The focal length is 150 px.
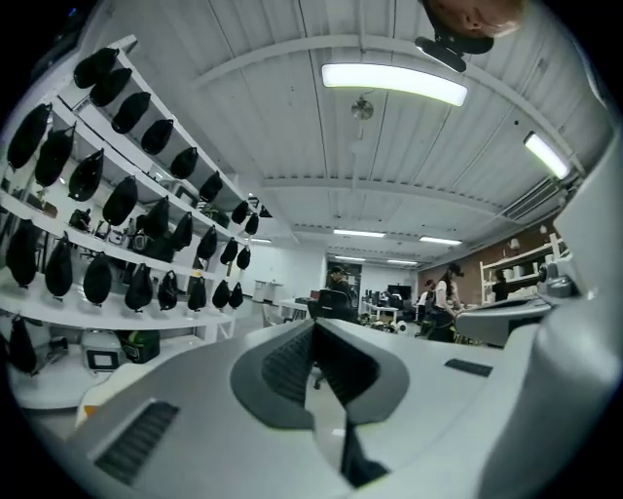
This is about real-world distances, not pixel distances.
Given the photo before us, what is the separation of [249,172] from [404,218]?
11.081ft

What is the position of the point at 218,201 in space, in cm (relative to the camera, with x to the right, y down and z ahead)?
(-111.2, -55.1, 150.4)

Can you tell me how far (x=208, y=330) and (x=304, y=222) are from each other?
135.18 inches

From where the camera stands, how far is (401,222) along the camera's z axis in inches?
127.92

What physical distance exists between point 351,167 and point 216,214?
1.99m

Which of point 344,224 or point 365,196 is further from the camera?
point 344,224

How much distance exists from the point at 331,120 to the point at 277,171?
4.290ft

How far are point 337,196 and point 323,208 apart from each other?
1.884 feet

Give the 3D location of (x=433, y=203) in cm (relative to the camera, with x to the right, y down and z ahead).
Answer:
(235.9, -88.2, 233.2)

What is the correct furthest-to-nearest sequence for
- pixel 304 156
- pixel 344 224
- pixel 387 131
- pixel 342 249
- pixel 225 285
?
pixel 342 249 > pixel 344 224 > pixel 304 156 > pixel 387 131 > pixel 225 285

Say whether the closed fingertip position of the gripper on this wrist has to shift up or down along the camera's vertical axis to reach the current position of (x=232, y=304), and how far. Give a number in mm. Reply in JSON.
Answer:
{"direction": "down", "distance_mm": 538}

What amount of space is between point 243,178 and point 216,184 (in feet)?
4.89

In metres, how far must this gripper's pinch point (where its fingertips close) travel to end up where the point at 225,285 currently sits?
1.39

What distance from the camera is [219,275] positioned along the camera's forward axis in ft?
3.95

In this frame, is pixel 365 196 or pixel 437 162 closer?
pixel 437 162

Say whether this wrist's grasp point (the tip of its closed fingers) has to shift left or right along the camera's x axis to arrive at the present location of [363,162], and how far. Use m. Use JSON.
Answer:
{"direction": "right", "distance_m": 0.736}

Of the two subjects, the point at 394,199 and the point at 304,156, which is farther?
the point at 394,199

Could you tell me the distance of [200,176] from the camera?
1.07 meters

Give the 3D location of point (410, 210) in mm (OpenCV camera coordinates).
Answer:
(2055, -808, 2726)

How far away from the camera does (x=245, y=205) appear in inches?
54.82

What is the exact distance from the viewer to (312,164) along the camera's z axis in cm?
216.0

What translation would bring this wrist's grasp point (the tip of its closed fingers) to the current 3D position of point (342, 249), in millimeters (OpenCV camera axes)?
(961, 9, 4737)

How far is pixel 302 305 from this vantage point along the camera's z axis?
2336 millimetres

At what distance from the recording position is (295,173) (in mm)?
2424

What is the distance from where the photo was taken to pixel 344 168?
83.96 inches

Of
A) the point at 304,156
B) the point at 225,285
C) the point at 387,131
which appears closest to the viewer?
the point at 225,285

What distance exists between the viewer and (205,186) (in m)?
0.94
